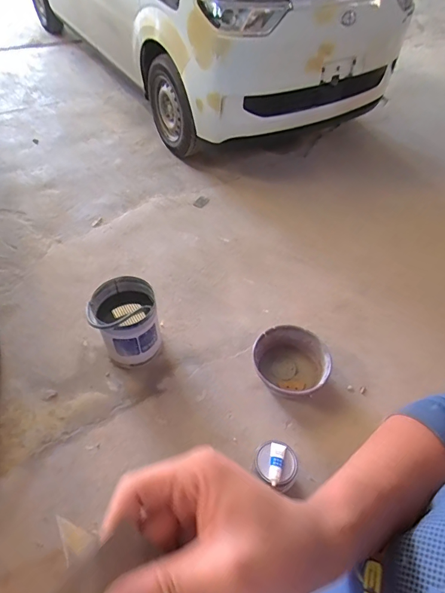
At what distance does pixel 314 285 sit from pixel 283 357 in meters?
0.448

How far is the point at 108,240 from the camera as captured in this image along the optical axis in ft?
7.538

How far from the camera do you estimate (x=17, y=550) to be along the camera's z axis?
1.356 meters

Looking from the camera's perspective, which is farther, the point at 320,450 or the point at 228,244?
the point at 228,244

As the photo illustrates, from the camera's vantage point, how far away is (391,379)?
1.774m

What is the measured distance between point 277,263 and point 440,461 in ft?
6.005

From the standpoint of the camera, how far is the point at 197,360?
70.81 inches

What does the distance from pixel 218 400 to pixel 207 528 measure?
4.985 ft

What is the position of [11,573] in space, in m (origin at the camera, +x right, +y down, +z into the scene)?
(-0.723, 0.948, 1.322)

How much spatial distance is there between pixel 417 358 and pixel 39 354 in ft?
6.020

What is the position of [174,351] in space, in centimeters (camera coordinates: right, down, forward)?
(-23.3, 26.8, 189.6)

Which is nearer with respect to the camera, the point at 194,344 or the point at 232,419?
the point at 232,419

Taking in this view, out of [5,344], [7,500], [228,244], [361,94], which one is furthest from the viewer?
[361,94]

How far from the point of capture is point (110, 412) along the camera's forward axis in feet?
5.327

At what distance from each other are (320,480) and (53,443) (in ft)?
3.541

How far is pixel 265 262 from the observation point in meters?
2.142

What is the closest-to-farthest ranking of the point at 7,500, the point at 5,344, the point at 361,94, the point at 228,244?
the point at 7,500
the point at 5,344
the point at 228,244
the point at 361,94

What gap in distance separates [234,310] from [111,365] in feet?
2.174

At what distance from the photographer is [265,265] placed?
214.1cm

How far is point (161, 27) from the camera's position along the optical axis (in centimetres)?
229.4

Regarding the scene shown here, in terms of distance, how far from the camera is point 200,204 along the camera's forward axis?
2560 millimetres

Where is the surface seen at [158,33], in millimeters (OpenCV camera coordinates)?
(-388, -1600, 2353)

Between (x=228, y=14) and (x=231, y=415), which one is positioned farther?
(x=228, y=14)
